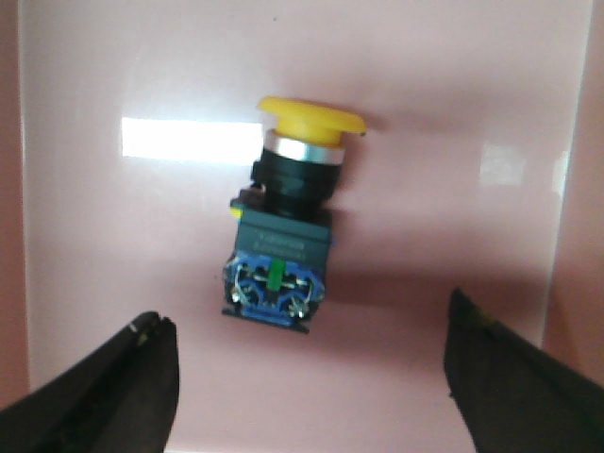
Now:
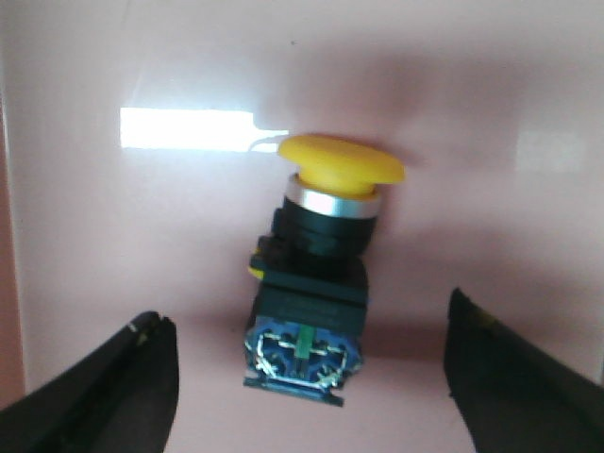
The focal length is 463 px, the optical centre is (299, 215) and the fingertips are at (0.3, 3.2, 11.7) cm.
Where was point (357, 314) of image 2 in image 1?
[321, 249]
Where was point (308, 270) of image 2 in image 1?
[280, 211]
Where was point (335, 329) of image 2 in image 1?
[302, 263]
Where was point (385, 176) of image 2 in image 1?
[349, 126]
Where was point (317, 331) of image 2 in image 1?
[287, 265]
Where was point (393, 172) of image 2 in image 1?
[356, 123]
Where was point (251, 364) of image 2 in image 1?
[229, 297]
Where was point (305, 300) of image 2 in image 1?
[276, 236]
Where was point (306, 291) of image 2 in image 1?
[278, 228]
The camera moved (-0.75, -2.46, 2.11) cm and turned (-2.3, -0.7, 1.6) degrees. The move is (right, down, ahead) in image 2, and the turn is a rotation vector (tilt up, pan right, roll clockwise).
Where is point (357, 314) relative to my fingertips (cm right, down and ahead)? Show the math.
Same point in image 1: (321, 249)
Lens distortion: small
With the camera's turn undone = (321, 249) rotated by (2.3, 0.7, -1.6) degrees = (327, 230)
Disparity in y = 230 − 314 = -84 px
Pixels from centre = 230 − 215 = 15 px
Depth = (focal length × move down − pixels from centre × move ahead) / disparity = (463 × (-2.46) − 15 × 2.11) / (-84) = (-1138.98 − 31.65) / (-84) = -1170.63 / (-84) = 13.9 cm
Right of the camera = (x − centre x) × depth / focal length = (357 − 299) × 13.9 / 463 = 1.7 cm
Down from the camera = (y − centre y) × depth / focal length = (314 − 215) × 13.9 / 463 = 3.0 cm
Offset = (right, down, depth) − fingertips = (1.7, 3.0, 13.9) − (0.3, 3.2, 11.7) = (1.4, -0.2, 2.2) cm
Between the fingers? no
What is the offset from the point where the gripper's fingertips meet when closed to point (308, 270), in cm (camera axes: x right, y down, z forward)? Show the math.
Same point in image 1: (280, 211)
Lens distortion: small
With the camera's turn undone = (280, 211) rotated by (2.3, 0.7, -1.6) degrees = (285, 193)
Disparity in y = 193 − 270 = -77 px
Pixels from centre = 193 − 215 = -22 px
Depth = (focal length × move down − pixels from centre × move ahead) / disparity = (463 × (-2.46) − (-22) × 2.11) / (-77) = (-1138.98 − (-46.42)) / (-77) = -1092.56 / (-77) = 14.2 cm
Right of the camera = (x − centre x) × depth / focal length = (308 − 299) × 14.2 / 463 = 0.3 cm
Down from the camera = (y − centre y) × depth / focal length = (270 − 215) × 14.2 / 463 = 1.7 cm
Offset = (right, down, depth) − fingertips = (0.3, 1.7, 14.2) − (0.3, 3.2, 11.7) = (0.0, -1.5, 2.5) cm
Between the fingers? no
